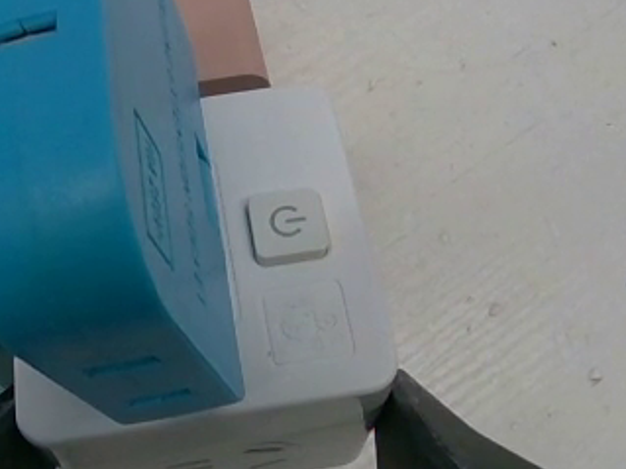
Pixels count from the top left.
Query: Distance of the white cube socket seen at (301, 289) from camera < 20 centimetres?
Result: Yes.
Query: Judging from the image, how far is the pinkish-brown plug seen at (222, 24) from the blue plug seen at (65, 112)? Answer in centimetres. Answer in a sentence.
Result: The pinkish-brown plug seen at (222, 24) and the blue plug seen at (65, 112) are 9.2 centimetres apart.
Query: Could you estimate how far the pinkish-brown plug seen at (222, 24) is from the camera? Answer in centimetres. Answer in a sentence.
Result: The pinkish-brown plug seen at (222, 24) has a depth from the camera of 16.2 centimetres.
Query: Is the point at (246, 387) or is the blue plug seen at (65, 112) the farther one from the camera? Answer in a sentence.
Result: When the point at (246, 387) and the blue plug seen at (65, 112) are compared by camera distance, the farther is the point at (246, 387).
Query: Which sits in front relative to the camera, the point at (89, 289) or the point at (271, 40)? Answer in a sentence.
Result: In the depth comparison of the point at (89, 289) and the point at (271, 40), the closer one is the point at (89, 289).
